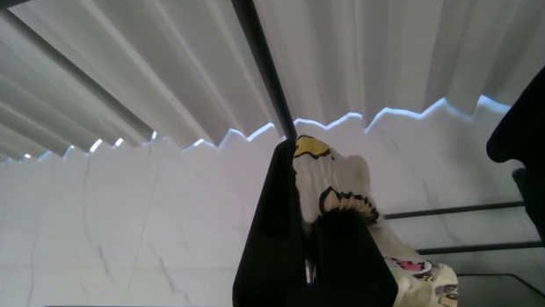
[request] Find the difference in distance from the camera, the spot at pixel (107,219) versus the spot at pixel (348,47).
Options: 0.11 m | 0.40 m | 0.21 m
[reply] 0.40 m
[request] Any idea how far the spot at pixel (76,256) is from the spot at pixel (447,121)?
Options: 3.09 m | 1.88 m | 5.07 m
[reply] 1.88 m
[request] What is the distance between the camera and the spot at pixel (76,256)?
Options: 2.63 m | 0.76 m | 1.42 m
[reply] 1.42 m
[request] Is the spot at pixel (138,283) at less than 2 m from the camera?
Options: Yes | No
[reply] Yes
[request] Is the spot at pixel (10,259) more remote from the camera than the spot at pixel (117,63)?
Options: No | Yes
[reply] Yes
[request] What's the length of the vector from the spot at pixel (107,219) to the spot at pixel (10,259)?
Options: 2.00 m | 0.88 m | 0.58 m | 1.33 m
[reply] 0.58 m
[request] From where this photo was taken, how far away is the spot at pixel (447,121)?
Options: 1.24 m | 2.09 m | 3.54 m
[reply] 1.24 m
